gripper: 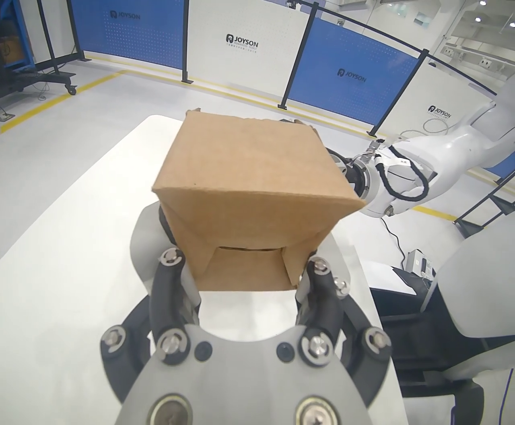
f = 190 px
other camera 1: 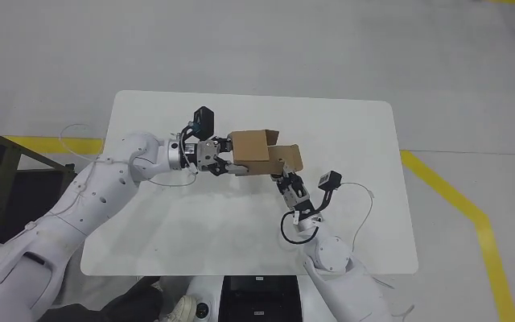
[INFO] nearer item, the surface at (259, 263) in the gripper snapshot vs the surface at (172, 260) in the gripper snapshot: The surface at (172, 260) in the gripper snapshot.
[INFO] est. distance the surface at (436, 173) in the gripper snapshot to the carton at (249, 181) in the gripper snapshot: 0.357 metres.
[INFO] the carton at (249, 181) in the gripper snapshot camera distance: 0.070 metres.
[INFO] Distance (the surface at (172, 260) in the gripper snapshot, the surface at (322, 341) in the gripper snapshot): 0.067 metres.
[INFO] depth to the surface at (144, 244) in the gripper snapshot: 0.095 metres.
